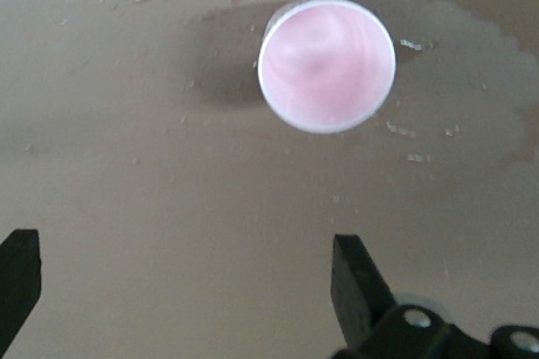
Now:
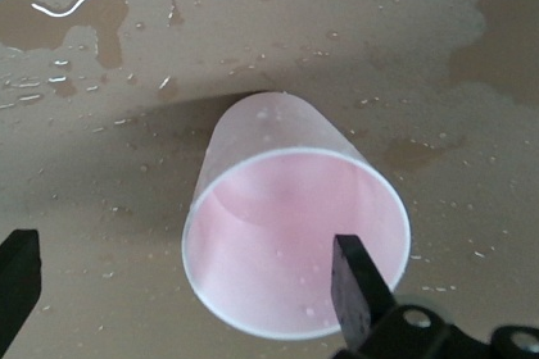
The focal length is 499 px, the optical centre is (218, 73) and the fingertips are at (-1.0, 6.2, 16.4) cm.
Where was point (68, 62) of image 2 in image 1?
out of view
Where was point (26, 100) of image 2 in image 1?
[139, 0]
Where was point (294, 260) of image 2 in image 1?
[321, 100]
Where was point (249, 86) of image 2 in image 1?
out of view
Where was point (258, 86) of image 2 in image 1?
out of view
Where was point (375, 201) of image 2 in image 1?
[374, 53]
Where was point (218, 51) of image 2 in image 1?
out of view
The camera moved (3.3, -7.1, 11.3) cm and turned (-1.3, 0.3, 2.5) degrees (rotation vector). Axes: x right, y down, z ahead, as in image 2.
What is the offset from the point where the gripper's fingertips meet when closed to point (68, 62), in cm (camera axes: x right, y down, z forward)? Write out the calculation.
Match in image 1: out of view, so can't triangulate
Depth by eye ≈ 23.4 cm
Right of the camera = (x − centre x) × depth ÷ focal length = (68 − 218) × 23.4 ÷ 499 = -7.0 cm
Down from the camera = (y − centre y) × depth ÷ focal length = (62 − 73) × 23.4 ÷ 499 = -0.5 cm
Offset = (right, down, depth) − fingertips = (-7.0, -0.5, 23.4) − (-1.0, 6.2, 16.4) = (-6.0, -6.7, 7.0) cm
Is that point where the fingertips would close? no
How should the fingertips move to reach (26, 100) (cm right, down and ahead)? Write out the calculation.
Match in image 1: (139, 0)
Lens distortion: small
With the camera's turn undone = (139, 0) rotated by (1.3, -0.3, -2.5) degrees = (133, -8)
Shift in y = -8 − 100 = -108 px
Pixels from centre = -8 − 73 = -81 px
Depth = (focal length × move down − pixels from centre × move ahead) ÷ shift = (499 × (-7.1) − (-81) × 11.3) ÷ (-108) = (-3542.9 − (-915.3)) ÷ (-108) = -2627.6 ÷ (-108) = 24.3 cm
Right of the camera = (x − centre x) × depth ÷ focal length = (26 − 218) × 24.3 ÷ 499 = -9.3 cm
Down from the camera = (y − centre y) × depth ÷ focal length = (100 − 73) × 24.3 ÷ 499 = 1.3 cm
Offset = (right, down, depth) − fingertips = (-9.3, 1.3, 24.3) − (-1.0, 6.2, 16.4) = (-8.3, -4.9, 7.9) cm
Is that point where the fingertips would close? no
